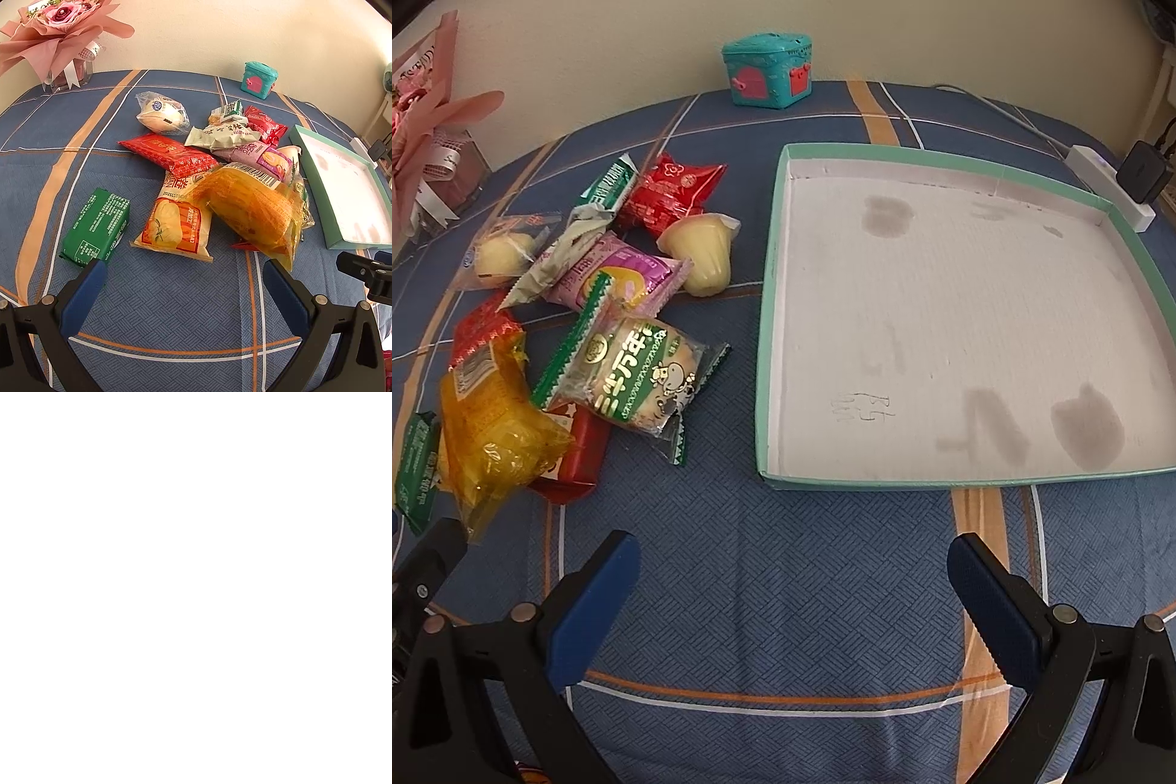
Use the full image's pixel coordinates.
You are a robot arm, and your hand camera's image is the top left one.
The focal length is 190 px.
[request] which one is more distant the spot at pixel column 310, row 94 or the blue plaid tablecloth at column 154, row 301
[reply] spot at pixel column 310, row 94
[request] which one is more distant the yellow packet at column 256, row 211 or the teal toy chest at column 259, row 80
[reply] teal toy chest
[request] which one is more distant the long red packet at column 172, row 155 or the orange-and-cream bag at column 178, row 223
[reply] long red packet
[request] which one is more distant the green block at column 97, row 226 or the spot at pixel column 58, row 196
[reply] spot at pixel column 58, row 196
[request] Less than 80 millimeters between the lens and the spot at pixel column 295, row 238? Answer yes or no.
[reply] no
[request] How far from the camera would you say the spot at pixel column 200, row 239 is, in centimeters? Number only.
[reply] 14.2
